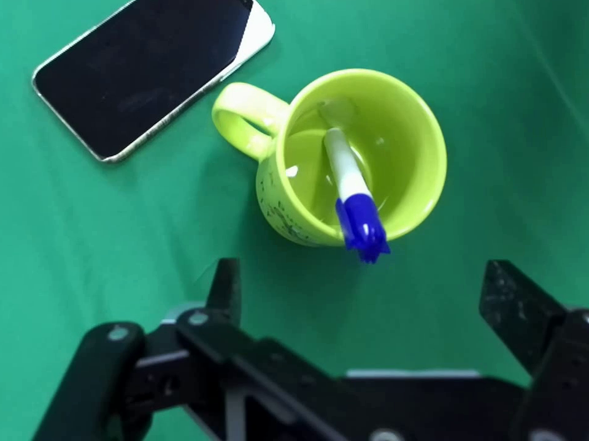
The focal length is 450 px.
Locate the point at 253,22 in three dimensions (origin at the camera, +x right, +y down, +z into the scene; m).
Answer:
(-0.028, -0.133, 0.303)

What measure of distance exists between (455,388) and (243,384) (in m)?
0.043

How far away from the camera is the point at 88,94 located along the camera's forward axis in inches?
10.91

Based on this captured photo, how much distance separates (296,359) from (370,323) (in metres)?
0.226

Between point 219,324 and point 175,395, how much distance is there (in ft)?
0.072

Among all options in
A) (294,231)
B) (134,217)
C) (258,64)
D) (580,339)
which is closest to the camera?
(580,339)

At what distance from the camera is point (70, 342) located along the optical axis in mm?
268

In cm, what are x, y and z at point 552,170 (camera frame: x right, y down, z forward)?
(19.4, -3.8, 34.6)

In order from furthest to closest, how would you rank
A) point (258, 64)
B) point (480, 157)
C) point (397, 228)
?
point (480, 157) > point (258, 64) > point (397, 228)

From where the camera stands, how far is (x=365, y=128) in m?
0.276

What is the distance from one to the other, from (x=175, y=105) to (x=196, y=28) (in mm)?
54

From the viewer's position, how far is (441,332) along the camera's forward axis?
31.8 centimetres

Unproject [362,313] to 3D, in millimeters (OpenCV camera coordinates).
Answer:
(46, 64, 308)

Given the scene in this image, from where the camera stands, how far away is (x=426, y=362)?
315 millimetres

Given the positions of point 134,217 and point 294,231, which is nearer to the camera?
point 294,231

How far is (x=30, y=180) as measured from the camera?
0.888 feet

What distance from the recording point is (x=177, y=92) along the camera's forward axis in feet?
0.945

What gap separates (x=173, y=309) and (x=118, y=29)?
0.596ft

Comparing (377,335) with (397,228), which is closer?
(397,228)

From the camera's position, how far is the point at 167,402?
0.114 meters

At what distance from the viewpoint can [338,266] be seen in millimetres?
306

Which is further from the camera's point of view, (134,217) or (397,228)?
(134,217)
